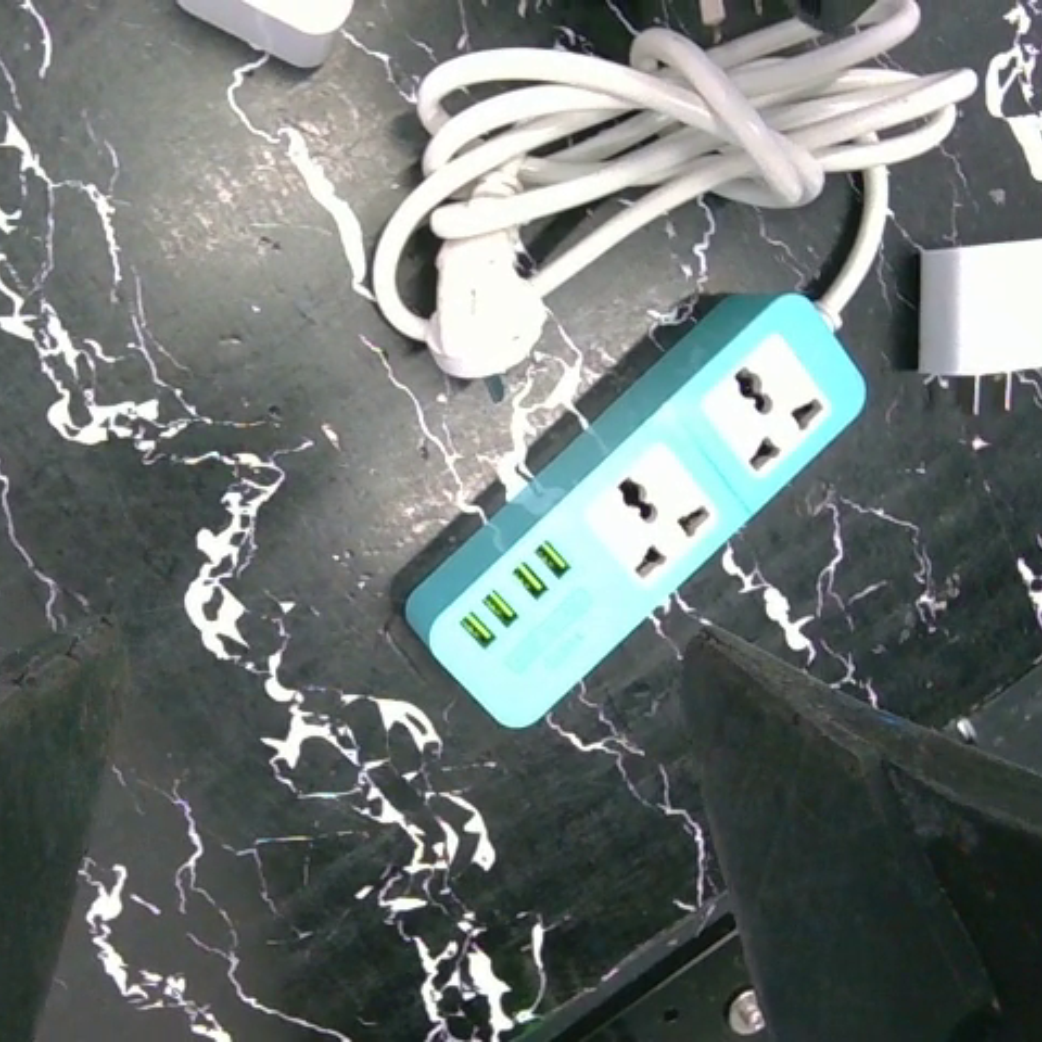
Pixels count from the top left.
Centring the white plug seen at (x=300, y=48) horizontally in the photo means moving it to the right.
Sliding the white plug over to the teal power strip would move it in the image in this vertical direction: down.
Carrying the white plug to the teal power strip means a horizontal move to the right in the frame.
